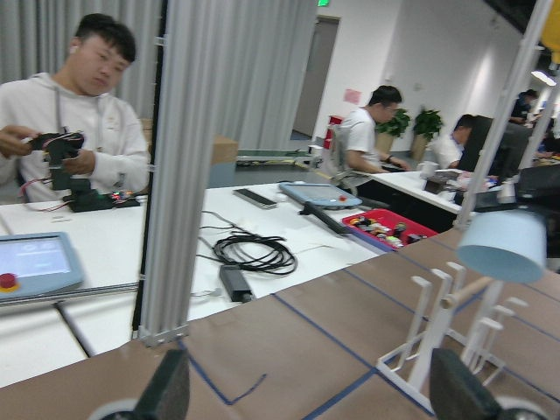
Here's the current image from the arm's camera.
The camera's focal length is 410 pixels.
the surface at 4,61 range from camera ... 107.0 inches.
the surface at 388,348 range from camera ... 28.2 inches.
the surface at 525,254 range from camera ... 16.4 inches.
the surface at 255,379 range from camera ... 22.8 inches.
